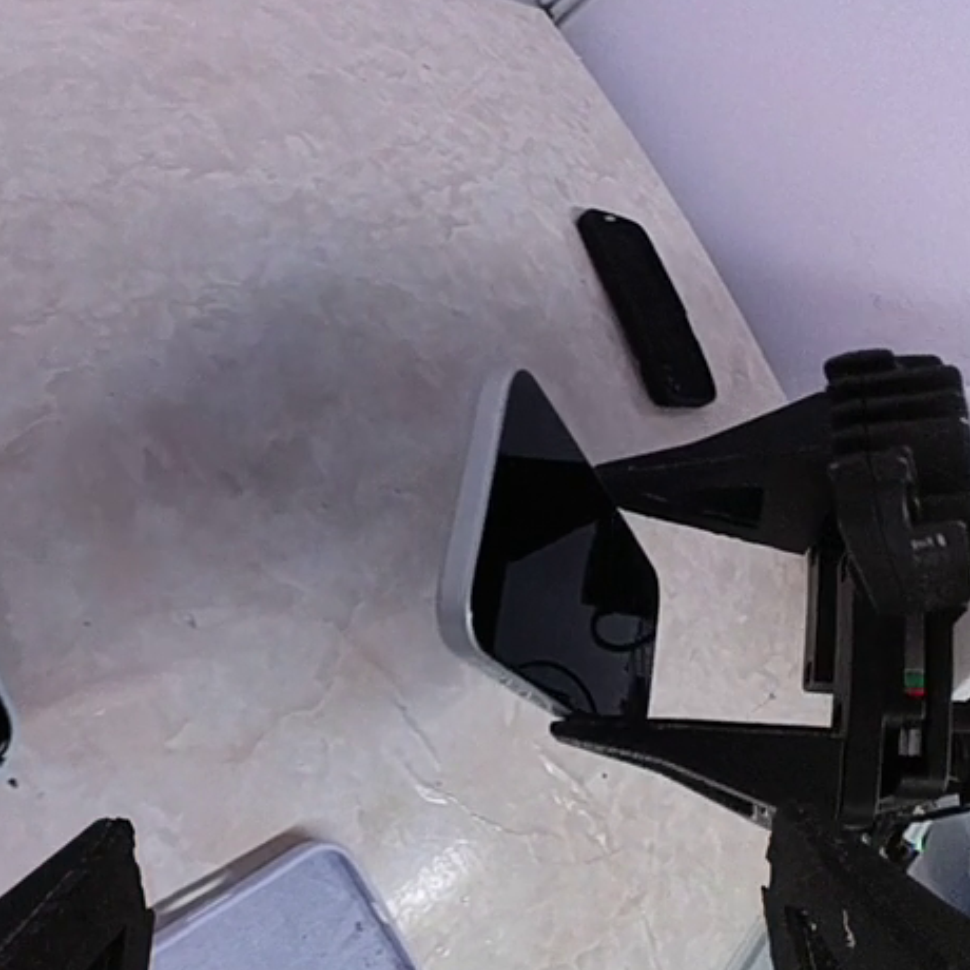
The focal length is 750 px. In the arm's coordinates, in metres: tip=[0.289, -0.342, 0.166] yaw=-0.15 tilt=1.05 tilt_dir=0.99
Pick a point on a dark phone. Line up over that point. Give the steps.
Dark phone: at (656, 325)
Going straight down, the gripper lands at: (161, 835)
Offset right in the picture ≈ 0.281 m
Offset up in the picture ≈ 0.318 m
Picture right, in the arm's axes = (cos(yaw), sin(yaw)) = (cos(-0.15), sin(-0.15)) = (0.989, -0.149)
Picture up, in the arm's axes = (-sin(yaw), cos(yaw)) = (0.149, 0.989)
Move = offset right × picture right + offset up × picture up = 0.281 × (0.989, -0.149) + 0.318 × (0.149, 0.989) = (0.325, 0.273) m
New position = tip + move = (0.289, -0.342) + (0.325, 0.273) = (0.614, -0.069) m
Distance to move = √(0.325² + 0.273²) = 0.424 m
Lined up before moving (within 0.02 m)? 0.424 ≥ 0.02, so no
